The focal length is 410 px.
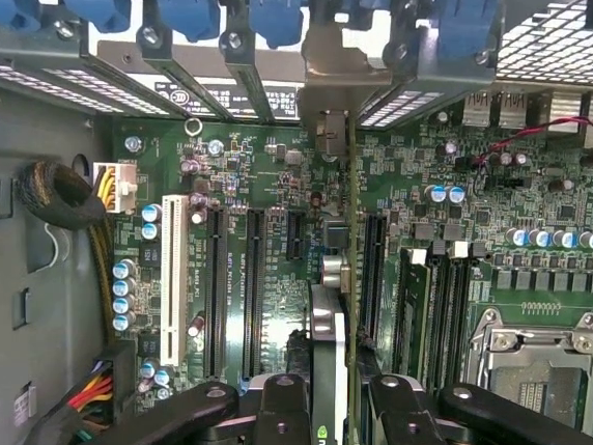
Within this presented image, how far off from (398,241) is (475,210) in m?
0.044

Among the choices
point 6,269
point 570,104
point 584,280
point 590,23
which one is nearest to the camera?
point 590,23

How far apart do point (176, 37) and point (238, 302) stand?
0.147 meters

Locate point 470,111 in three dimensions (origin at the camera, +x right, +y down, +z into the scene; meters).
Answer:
(0.083, -0.053, 0.192)

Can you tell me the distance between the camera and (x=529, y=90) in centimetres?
18.2

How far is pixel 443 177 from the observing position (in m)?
0.211

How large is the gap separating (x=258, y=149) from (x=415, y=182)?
8.3 cm

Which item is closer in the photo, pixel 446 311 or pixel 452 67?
pixel 452 67

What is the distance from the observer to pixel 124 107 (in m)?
0.177

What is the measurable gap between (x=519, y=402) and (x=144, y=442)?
0.715 ft

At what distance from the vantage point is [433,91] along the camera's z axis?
4.44 inches

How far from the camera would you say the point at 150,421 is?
3.42 inches

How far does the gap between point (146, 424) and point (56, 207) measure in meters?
0.099

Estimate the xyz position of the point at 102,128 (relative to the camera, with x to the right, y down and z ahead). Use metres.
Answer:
(-0.097, -0.047, 0.207)

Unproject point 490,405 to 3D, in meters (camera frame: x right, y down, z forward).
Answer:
(0.045, 0.042, 0.092)

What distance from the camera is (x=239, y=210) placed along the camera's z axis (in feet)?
0.699

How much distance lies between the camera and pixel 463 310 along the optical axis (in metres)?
0.217

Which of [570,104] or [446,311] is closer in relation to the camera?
[570,104]

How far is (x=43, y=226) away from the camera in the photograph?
16.8 centimetres

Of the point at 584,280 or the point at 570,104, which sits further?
the point at 584,280

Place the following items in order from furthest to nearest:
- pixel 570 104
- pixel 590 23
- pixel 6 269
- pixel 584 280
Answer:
pixel 584 280, pixel 570 104, pixel 6 269, pixel 590 23

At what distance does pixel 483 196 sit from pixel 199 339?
0.169 meters

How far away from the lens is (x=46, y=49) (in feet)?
0.327
